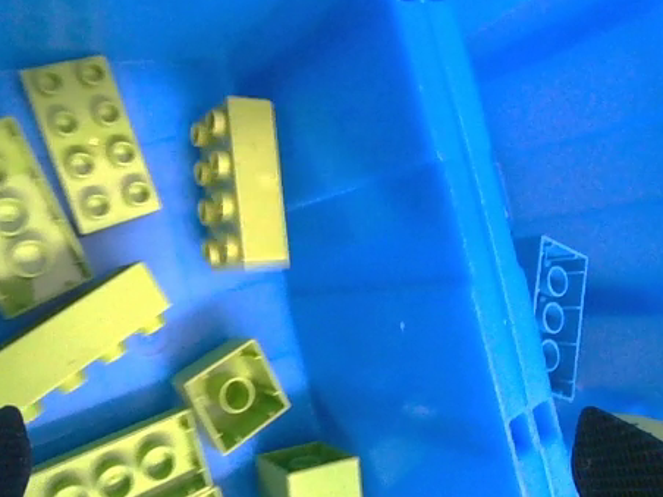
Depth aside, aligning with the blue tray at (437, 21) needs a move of 40 millimetres to the right and 52 millimetres up.
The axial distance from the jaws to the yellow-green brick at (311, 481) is 82 millimetres.
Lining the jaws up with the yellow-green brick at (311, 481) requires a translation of 4 millimetres to the right and 109 millimetres down.
